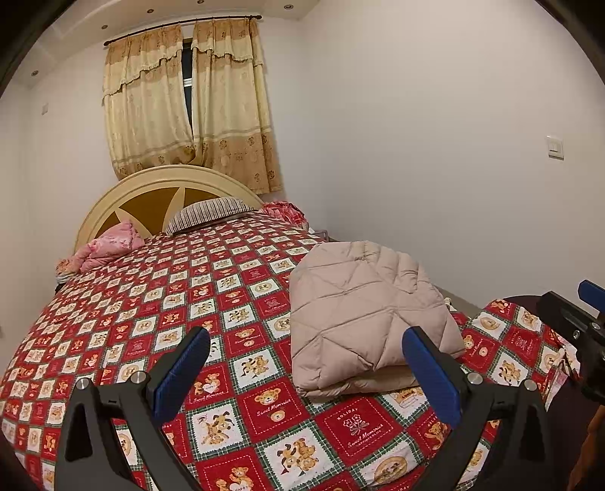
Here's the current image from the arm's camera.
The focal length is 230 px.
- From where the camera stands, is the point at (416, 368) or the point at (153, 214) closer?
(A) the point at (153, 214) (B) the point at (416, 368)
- B
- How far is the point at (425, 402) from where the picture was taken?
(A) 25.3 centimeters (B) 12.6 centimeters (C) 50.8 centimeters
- A
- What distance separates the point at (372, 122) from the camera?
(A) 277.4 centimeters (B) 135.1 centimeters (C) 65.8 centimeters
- B
